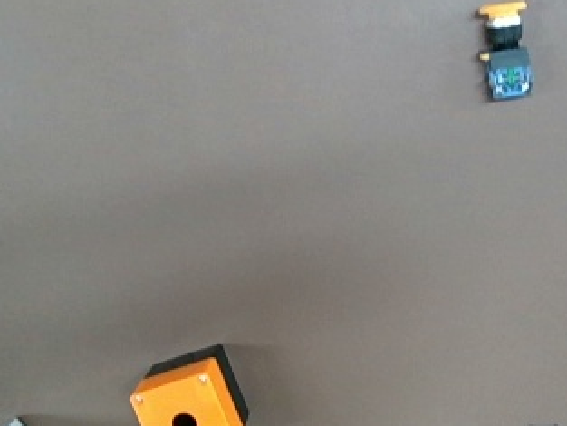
what depth is point (20,292) at
Reply in plain English.
Somewhere near 67.9 centimeters.
Depth of point (265,136) from the viewer? Reply in plain English.
Estimated at 61.8 centimeters.
Depth of point (531,106) from the viewer? Reply in plain English.
I'd estimate 58.3 centimeters.
